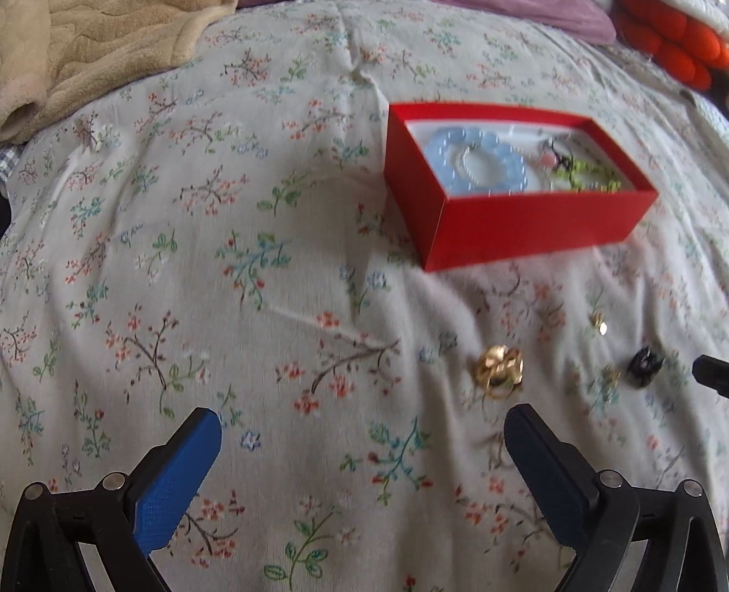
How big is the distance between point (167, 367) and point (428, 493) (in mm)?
147

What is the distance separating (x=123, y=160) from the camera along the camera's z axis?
0.263m

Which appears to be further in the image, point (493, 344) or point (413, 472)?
point (493, 344)

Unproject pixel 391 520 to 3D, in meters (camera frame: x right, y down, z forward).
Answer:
(0.012, 0.095, 0.127)

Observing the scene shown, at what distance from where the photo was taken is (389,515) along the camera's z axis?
5.04 inches

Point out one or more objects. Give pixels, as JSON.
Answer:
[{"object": "gold ring", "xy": [500, 370]}]

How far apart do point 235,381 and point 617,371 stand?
22.1 cm

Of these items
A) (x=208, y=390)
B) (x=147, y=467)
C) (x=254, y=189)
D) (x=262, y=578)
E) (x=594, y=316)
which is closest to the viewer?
(x=147, y=467)

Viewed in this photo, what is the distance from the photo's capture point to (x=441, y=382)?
0.159 meters

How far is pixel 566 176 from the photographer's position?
0.185m

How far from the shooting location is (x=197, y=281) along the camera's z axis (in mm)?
180

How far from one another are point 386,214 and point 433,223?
49 millimetres

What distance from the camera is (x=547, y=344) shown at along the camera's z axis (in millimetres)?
169

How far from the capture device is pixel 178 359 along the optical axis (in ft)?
0.520

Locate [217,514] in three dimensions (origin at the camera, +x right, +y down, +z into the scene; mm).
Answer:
(-69, 97, 123)

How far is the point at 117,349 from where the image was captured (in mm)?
161

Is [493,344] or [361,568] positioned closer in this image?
[361,568]

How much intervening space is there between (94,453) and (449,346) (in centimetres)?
21.5
